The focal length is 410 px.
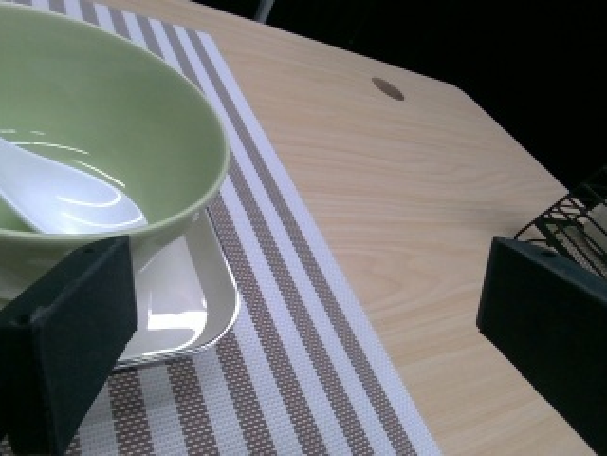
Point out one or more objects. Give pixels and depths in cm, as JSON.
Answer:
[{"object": "white spoon", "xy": [12, 175], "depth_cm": 13.3}, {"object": "small white tray", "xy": [173, 304], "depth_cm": 17.5}, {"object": "green bowl", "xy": [38, 124], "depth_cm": 17.2}]

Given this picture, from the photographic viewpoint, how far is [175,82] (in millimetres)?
175

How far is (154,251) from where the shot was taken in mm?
129

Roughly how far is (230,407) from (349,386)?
0.203 feet

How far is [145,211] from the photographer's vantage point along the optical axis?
0.580ft

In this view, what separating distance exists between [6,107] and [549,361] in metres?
0.204

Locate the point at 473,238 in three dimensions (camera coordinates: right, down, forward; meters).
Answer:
(0.144, 0.009, 0.364)

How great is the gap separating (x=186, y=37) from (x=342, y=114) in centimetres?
16.3

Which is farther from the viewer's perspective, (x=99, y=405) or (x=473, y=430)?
(x=473, y=430)

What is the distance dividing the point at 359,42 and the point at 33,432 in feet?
5.584

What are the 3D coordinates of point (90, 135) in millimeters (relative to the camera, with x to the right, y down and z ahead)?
(-99, -43, 182)

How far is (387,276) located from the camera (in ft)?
0.881

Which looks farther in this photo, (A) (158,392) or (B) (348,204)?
(B) (348,204)

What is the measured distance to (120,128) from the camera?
7.21 inches

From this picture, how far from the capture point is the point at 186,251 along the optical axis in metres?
0.198

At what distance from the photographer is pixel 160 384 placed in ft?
0.502

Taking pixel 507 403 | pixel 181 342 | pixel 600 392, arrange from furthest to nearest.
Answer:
pixel 507 403
pixel 181 342
pixel 600 392

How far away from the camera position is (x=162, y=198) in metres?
0.175
